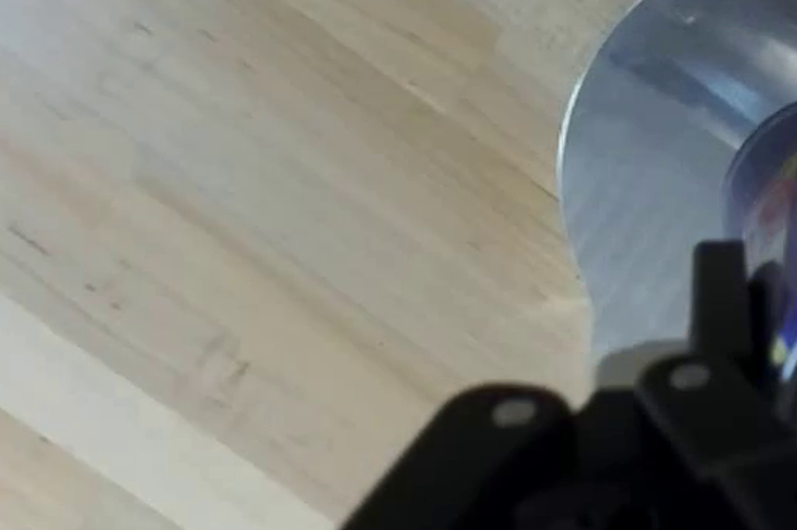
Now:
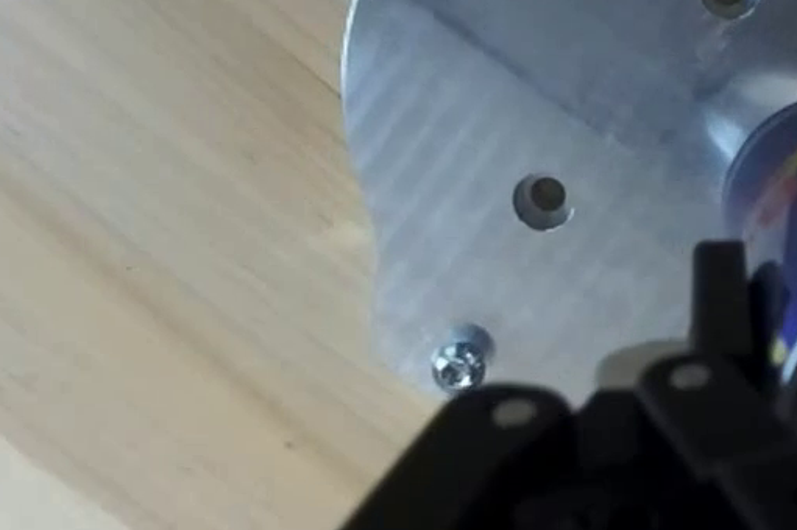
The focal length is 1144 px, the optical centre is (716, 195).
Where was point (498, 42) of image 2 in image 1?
[684, 146]
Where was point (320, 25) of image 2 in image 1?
[530, 136]
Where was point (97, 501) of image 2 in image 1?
out of view
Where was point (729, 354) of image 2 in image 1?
on the gripper
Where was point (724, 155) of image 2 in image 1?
out of view
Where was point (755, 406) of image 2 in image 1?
on the gripper
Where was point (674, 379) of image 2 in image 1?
on the gripper
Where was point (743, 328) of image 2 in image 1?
on the gripper
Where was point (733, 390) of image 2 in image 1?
on the gripper
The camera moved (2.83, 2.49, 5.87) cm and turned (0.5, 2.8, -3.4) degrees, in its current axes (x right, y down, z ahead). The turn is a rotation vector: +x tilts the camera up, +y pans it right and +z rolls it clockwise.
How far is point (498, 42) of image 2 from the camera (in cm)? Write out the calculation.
Match in image 1: (684, 146)
Lens distortion: small
Corrected for the turn = (684, 146) rotated by (-0.5, -2.8, 3.4) degrees = (631, 152)
Disparity in x = 631 − 498 = 133 px
Pixels from centre = 631 − 716 = -85 px
Depth = (focal length × move right − pixels from centre × move ahead) / disparity = (1144 × 2.83 − (-85) × 5.87) / 133 = (3237.52 − (-498.95)) / 133 = 3736.47 / 133 = 28.1 cm
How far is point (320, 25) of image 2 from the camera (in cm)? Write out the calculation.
Match in image 1: (530, 136)
Lens distortion: small
Corrected for the turn = (530, 136) rotated by (-0.5, -2.8, 3.4) degrees = (476, 133)
Disparity in x = 476 − 320 = 156 px
Pixels from centre = 476 − 716 = -240 px
Depth = (focal length × move right − pixels from centre × move ahead) / disparity = (1144 × 2.83 − (-240) × 5.87) / 156 = (3237.52 − (-1408.8)) / 156 = 4646.32 / 156 = 29.8 cm
